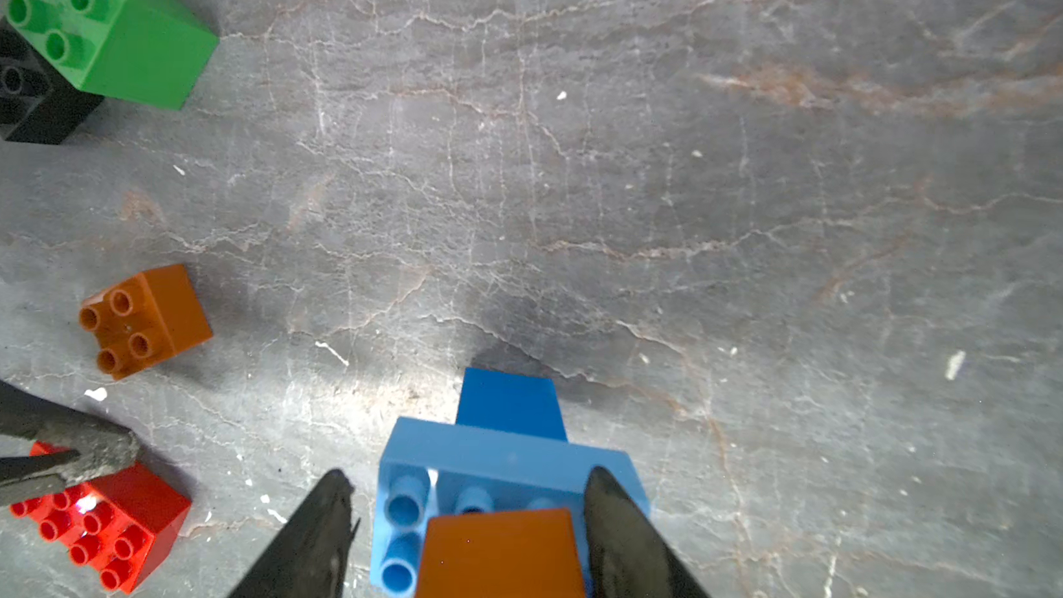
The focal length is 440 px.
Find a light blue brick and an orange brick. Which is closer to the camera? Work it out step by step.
Light blue brick: pixel (499, 470), depth ≈ 10.5 cm
Orange brick: pixel (145, 319), depth ≈ 16.2 cm
Depths: 10.5 < 16.2
Answer: light blue brick
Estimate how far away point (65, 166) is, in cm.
18.4
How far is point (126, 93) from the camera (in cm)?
14.7
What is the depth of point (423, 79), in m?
0.153
